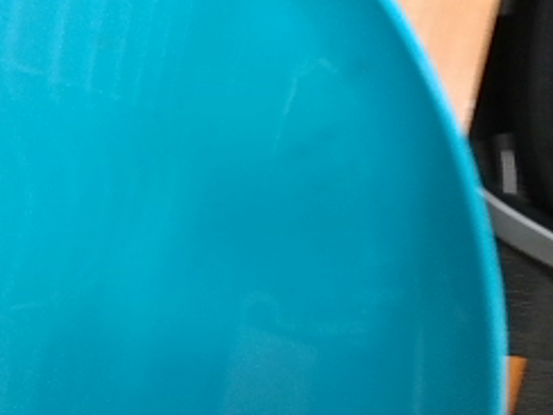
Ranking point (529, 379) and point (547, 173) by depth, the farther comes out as point (529, 379).
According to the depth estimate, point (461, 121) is 34 centimetres from the camera.
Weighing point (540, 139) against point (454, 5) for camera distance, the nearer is point (454, 5).
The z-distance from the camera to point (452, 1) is 32 centimetres.
